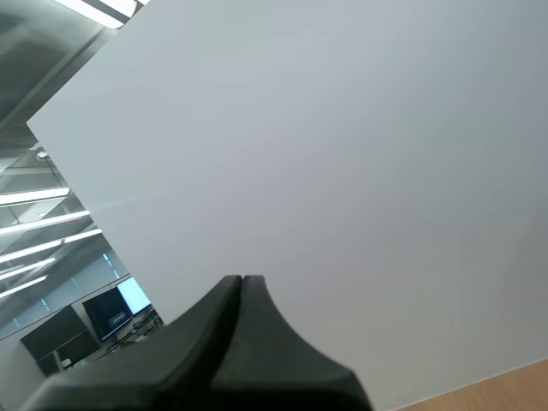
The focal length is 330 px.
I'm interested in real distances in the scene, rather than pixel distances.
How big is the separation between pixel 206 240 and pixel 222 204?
0.071 m

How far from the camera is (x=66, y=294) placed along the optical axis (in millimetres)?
3834

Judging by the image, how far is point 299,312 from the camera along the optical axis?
55.8 centimetres

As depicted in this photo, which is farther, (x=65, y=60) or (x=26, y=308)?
(x=26, y=308)

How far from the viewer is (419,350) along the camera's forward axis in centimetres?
51.9

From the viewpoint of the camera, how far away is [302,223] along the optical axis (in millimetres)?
527

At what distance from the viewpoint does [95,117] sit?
58.6 cm

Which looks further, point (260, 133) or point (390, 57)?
point (260, 133)

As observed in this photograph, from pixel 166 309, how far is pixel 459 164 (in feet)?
1.811

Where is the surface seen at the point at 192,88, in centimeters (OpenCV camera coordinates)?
(-14.1, -18.7, 53.4)

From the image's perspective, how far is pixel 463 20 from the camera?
0.424 m

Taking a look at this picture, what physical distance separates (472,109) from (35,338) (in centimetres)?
319.3

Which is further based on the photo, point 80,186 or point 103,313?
point 103,313

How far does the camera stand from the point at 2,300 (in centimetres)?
373.7

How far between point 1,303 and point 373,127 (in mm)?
4898

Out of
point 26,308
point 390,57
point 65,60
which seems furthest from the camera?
point 26,308

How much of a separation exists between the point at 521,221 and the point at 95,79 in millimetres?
705

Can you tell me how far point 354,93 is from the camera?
1.553 feet

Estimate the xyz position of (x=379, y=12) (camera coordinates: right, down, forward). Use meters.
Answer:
(0.135, -0.261, 0.447)

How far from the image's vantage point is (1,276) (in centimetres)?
354.7

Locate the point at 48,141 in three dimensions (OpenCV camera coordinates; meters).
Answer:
(-0.439, -0.120, 0.624)

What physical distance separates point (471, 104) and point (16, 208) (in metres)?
4.567

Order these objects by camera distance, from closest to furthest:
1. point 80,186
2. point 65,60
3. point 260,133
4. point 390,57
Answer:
point 390,57, point 260,133, point 80,186, point 65,60
